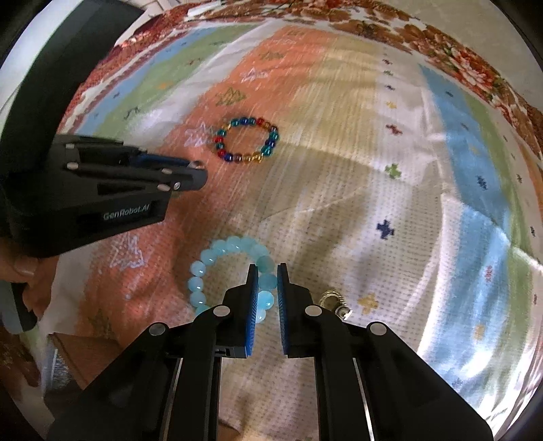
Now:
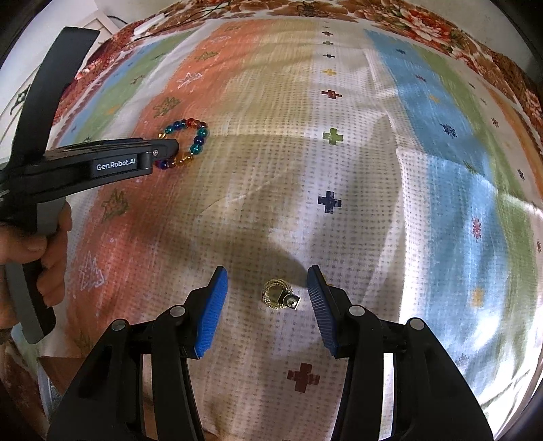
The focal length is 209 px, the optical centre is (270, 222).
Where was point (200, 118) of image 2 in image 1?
[270, 120]
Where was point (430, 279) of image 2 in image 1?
[447, 309]
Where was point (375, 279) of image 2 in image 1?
[411, 303]
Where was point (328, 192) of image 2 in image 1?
[385, 221]
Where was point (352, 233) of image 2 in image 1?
[400, 260]
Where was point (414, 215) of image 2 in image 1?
[445, 254]
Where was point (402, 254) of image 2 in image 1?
[433, 285]
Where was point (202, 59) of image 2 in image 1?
[267, 58]
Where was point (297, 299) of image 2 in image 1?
[348, 310]
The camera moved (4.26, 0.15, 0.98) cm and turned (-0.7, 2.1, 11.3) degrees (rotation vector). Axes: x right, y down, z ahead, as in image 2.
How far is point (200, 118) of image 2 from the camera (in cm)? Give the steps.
In image 1: (270, 120)
Lens distortion: too large to triangulate
Depth by eye ~ 18.4 cm
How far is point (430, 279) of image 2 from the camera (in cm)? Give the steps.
In image 1: (447, 309)
Lens distortion: too large to triangulate
Depth by eye ~ 10.9 cm
